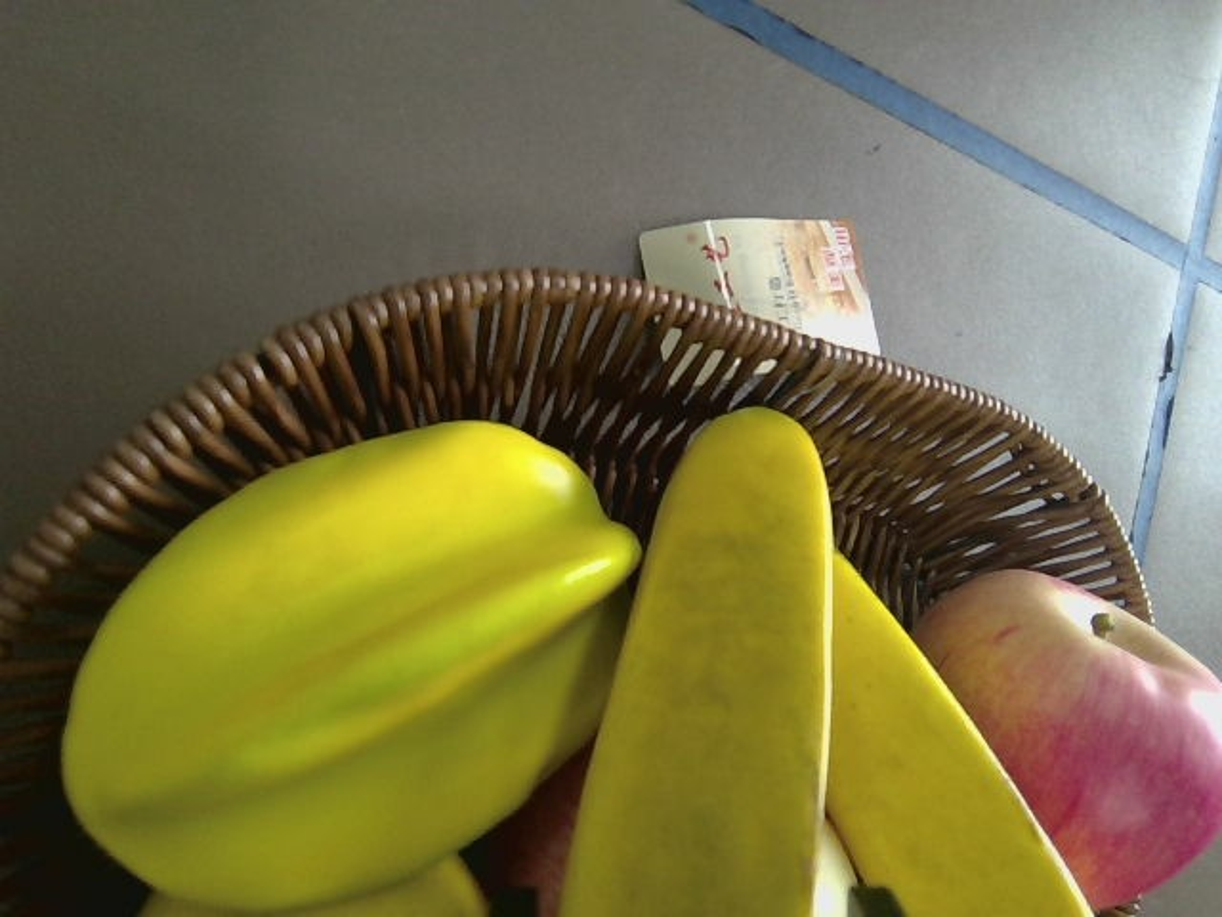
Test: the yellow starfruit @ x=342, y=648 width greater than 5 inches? Nope.
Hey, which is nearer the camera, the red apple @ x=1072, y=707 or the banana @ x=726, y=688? The banana.
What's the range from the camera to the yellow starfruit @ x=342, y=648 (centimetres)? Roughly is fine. 13 centimetres.
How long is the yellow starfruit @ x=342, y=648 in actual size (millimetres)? 98 millimetres.
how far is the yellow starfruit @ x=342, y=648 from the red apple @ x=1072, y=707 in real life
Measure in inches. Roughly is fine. 6 inches.
